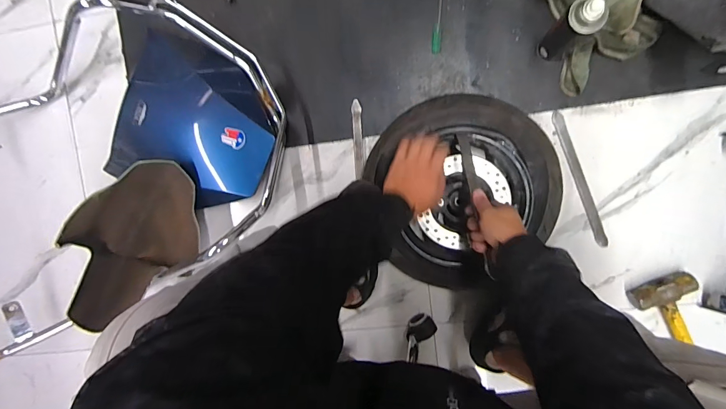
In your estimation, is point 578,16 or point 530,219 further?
point 530,219

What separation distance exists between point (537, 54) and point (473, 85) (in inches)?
5.33

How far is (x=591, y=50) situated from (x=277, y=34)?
631mm

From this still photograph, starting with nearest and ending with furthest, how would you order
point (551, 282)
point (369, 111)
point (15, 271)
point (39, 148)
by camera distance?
point (551, 282) < point (369, 111) < point (39, 148) < point (15, 271)

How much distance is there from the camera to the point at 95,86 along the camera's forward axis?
0.85 meters

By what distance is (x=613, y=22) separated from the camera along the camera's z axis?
65.8 cm

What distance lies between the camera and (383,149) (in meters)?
0.71

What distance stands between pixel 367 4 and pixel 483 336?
28.73 inches

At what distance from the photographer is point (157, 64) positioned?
2.671 feet

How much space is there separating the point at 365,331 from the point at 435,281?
0.20m

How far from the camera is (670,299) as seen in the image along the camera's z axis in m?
0.71

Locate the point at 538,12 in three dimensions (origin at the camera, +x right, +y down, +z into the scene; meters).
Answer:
(0.351, -0.385, 0.723)

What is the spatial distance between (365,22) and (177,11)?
0.37m

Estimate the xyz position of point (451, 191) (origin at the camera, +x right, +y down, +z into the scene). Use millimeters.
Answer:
(170, -26, 693)

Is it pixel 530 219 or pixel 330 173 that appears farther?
pixel 330 173

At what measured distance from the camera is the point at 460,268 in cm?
71.9

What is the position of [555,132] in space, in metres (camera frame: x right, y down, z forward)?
(0.396, -0.147, 0.744)

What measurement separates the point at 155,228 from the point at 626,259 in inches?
39.91

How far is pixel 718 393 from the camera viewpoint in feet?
1.23

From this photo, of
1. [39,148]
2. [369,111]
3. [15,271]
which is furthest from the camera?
[15,271]

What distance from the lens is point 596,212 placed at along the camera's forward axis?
29.15 inches

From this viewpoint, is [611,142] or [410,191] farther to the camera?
[611,142]

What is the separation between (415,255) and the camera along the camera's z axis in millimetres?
734
